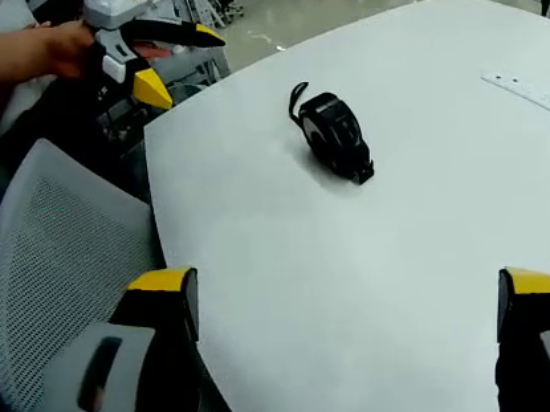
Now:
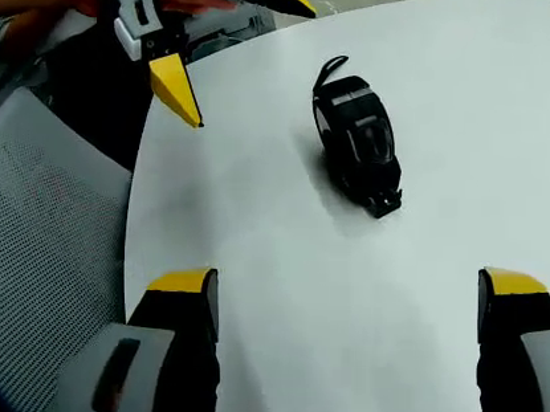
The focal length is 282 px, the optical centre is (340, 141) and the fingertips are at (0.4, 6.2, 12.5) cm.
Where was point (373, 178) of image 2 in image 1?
[352, 157]
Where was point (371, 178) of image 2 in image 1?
[352, 157]
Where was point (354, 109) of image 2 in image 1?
[332, 112]
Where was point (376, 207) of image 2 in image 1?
[358, 177]
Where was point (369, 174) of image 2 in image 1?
[350, 153]
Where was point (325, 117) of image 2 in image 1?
[312, 121]
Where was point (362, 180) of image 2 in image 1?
[344, 159]
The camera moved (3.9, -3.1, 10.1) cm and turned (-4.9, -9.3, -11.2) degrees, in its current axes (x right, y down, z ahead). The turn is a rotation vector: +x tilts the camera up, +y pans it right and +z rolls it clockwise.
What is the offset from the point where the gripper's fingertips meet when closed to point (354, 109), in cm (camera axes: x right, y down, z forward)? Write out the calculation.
Match in image 1: (332, 112)
Lens distortion: small
With the camera's turn undone = (332, 112) rotated by (4.9, 9.3, 11.2) degrees = (386, 91)
Parallax in x = 386 - 354 = 32 px
Pixels from centre = 386 - 340 = 46 px
Depth = (focal length * move right - pixels from centre * move ahead) / parallax = (282 * 3.9 - 46 * 10.1) / 32 = (1099.8 - 464.6) / 32 = 635.2 / 32 = 19.9 cm
Right of the camera = (x - centre x) * depth / focal length = (354 - 340) * 19.9 / 282 = 1.0 cm
Down from the camera = (y - centre y) * depth / focal length = (109 - 141) * 19.9 / 282 = -2.3 cm
Offset = (right, down, depth) - fingertips = (1.0, -2.3, 19.9) - (0.4, 6.2, 12.5) = (0.6, -8.5, 7.4) cm
Between the fingers? no
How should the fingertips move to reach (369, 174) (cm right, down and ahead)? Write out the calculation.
Match in image 1: (350, 153)
Lens distortion: small
With the camera's turn undone = (350, 153) rotated by (4.9, 9.3, 11.2) degrees = (396, 135)
Parallax in y = 135 - 174 = -39 px
Pixels from centre = 135 - 141 = -6 px
Depth = (focal length * move down - pixels from centre * move ahead) / parallax = (282 * (-3.1) - (-6) * 10.1) / (-39) = (-874.2 - (-60.6)) / (-39) = -813.6 / (-39) = 20.9 cm
Right of the camera = (x - centre x) * depth / focal length = (369 - 340) * 20.9 / 282 = 2.1 cm
Down from the camera = (y - centre y) * depth / focal length = (174 - 141) * 20.9 / 282 = 2.4 cm
Offset = (right, down, depth) - fingertips = (2.1, 2.4, 20.9) - (0.4, 6.2, 12.5) = (1.7, -3.8, 8.4) cm
Between the fingers? no
